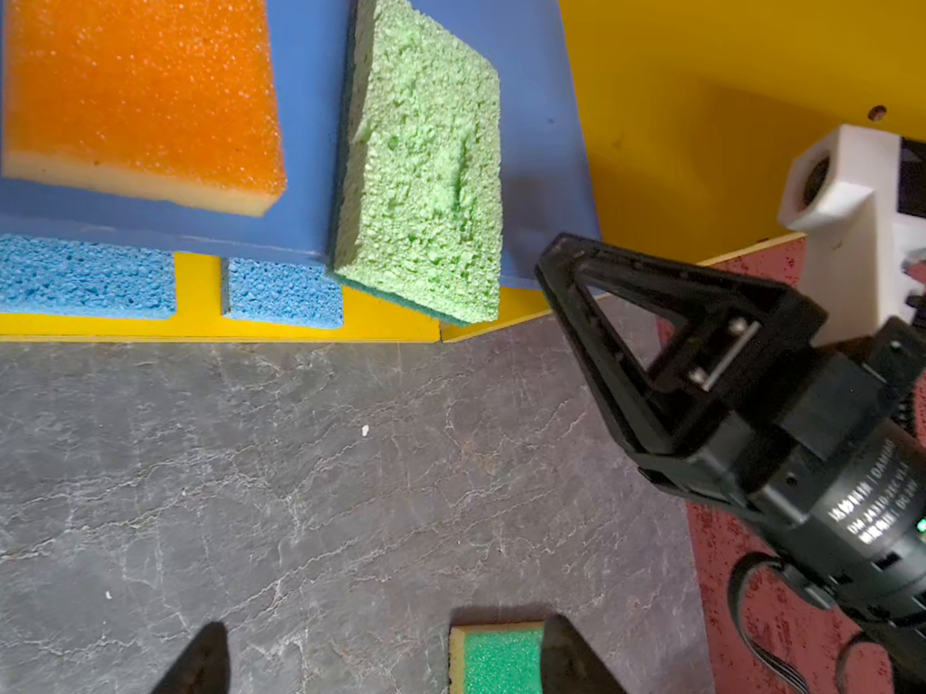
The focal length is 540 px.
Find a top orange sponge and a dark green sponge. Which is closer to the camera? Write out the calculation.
Top orange sponge: at (140, 79), depth: about 14.2 cm
Dark green sponge: at (494, 651), depth: about 37.5 cm
Depths: 14.2 < 37.5
Answer: top orange sponge
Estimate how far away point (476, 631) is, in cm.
37.4
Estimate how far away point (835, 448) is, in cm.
14.8
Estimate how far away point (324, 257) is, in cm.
19.3
